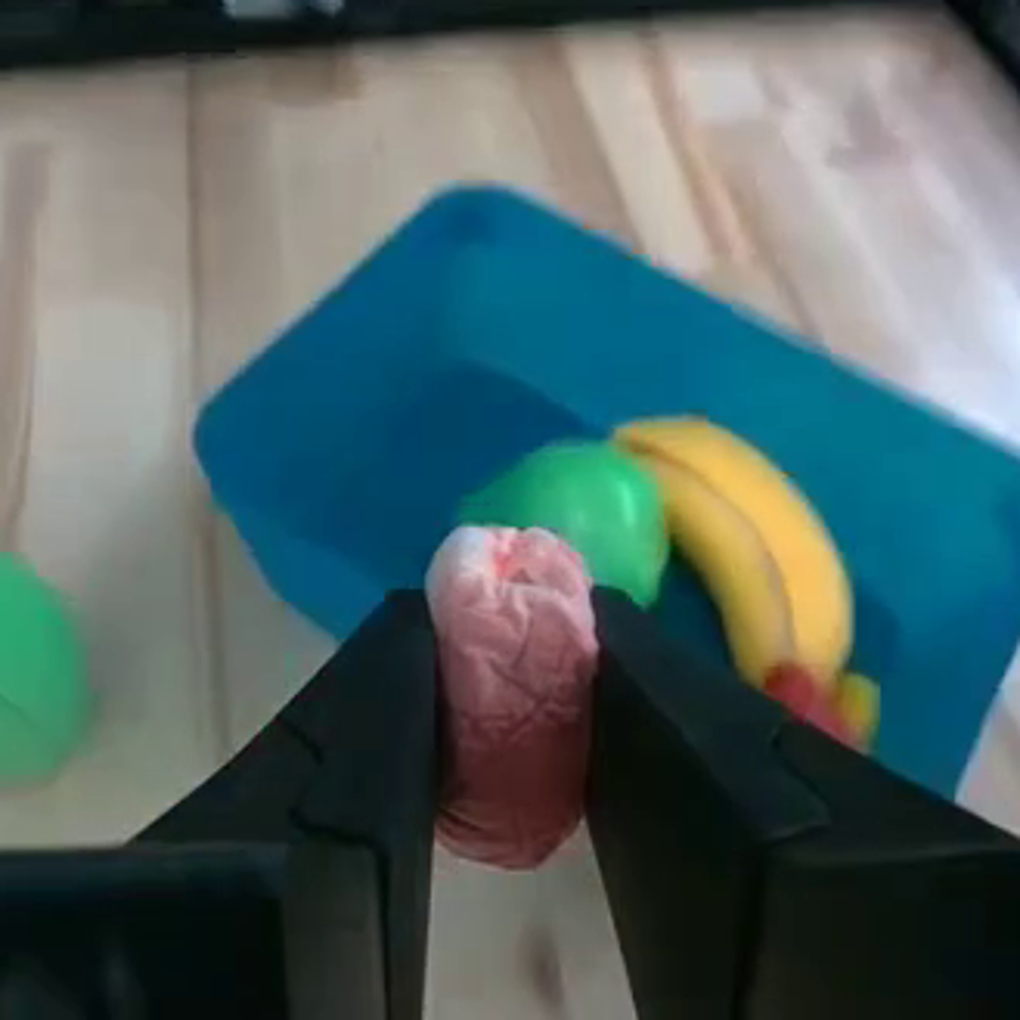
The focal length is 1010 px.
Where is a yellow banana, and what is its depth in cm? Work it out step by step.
Location: (748, 528)
Edge pixels: (686, 420), (826, 680)
Apparent span = √((826 - 686)² + (680 - 420)²) = 295 px
Actual span ≈ 7.9 cm
Distance from the camera = focal length × actual span / apparent span = 1010 × 7.9 / 295 = 27.0 cm
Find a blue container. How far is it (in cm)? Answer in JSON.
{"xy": [500, 339], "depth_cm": 32.9}
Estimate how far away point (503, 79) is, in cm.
43.5
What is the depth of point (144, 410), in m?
0.330
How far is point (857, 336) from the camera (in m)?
0.357
